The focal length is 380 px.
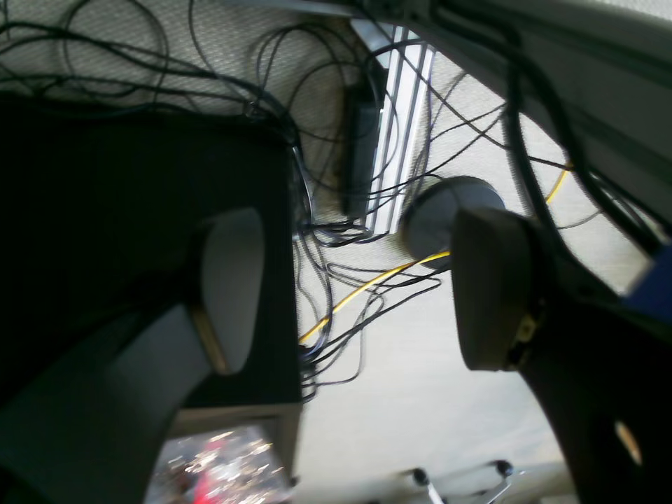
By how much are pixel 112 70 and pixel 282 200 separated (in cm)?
30.5

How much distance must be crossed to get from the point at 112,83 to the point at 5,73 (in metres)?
0.13

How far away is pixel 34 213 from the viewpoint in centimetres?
37.6

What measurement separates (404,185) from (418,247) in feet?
0.52

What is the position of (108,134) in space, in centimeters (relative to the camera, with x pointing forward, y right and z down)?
(49.7, -28.2, -14.6)

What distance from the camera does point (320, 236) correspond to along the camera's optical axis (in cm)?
71.1

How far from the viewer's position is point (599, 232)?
0.86 meters

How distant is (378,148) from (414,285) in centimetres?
35.9

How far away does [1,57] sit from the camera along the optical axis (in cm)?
50.8

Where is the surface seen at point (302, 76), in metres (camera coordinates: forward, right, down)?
(0.545, -0.045, -0.248)

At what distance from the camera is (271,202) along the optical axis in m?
0.44

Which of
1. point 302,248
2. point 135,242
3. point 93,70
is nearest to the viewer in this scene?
point 135,242

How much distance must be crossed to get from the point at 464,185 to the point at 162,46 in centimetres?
53.0

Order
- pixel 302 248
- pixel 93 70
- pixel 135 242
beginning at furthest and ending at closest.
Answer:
pixel 302 248 → pixel 93 70 → pixel 135 242

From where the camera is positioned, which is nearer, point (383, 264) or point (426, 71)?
point (426, 71)

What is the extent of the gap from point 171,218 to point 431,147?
0.45m

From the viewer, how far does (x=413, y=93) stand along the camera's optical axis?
1.850 ft

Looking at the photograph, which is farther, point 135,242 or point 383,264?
point 383,264

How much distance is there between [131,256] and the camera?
0.36 m

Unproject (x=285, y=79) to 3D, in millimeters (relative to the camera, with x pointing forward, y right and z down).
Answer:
(546, -69, -244)

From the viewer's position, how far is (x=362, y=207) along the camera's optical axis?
0.67 meters

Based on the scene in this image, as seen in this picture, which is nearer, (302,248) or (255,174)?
(255,174)

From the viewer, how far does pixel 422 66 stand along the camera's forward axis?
1.769ft
